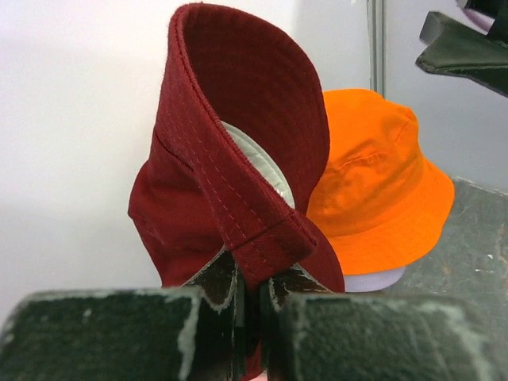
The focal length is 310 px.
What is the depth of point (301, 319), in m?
0.036
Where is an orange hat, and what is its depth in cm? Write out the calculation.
Location: (382, 200)
Edge pixels: (371, 272), (394, 103)
Size in the image = √((394 - 371)² + (272 - 103)²) = 171 px
Actual size ≈ 17.0 cm
Distance from the camera = focal length · actual size / size in the image = 310 · 17.0 / 171 = 30.8 cm
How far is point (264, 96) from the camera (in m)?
0.148
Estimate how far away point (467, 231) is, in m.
0.691
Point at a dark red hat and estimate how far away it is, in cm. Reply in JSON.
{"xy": [236, 71], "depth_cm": 13.1}
